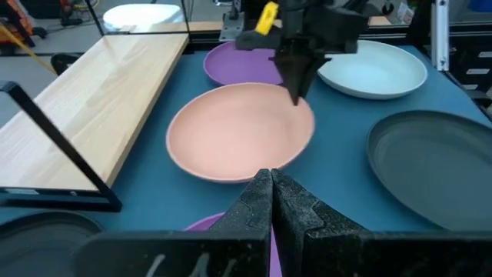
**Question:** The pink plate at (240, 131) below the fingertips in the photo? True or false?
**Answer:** False.

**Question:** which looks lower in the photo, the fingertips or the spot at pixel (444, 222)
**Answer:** The spot at pixel (444, 222).

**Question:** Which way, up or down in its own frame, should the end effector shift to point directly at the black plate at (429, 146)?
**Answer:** Down.

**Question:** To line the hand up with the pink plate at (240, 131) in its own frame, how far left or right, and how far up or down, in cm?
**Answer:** 2.3 cm left, 6.1 cm down.

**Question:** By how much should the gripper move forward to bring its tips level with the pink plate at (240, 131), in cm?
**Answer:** 26.9 cm.

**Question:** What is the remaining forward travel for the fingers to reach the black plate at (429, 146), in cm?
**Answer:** 22.8 cm.

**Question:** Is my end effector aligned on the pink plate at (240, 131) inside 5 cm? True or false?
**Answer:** False.

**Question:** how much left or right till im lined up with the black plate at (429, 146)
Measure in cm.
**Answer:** 24.4 cm right.

